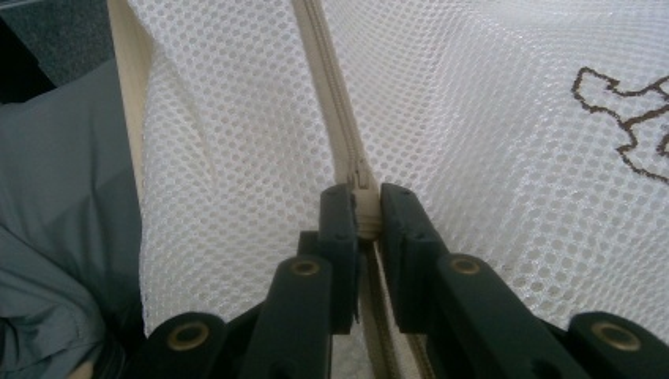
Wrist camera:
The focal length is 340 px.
How far is the spot at (x=332, y=133) from me, looking through this camera? I need it in cm.
~10.7 cm
What's the distance to the spot at (x=54, y=270) from the camera position? I need it in cm.
~20.9 cm
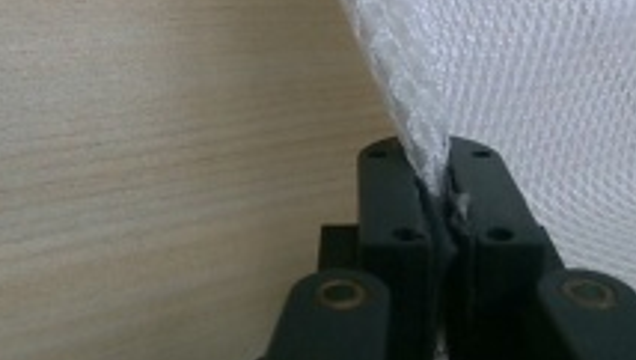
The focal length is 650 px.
How far is the spot at (x=450, y=284) from me, looking through this camera? I need it in cm.
~8.5 cm
What's the distance to the spot at (x=233, y=156) from the camera position? I need it in cm.
~13.0 cm
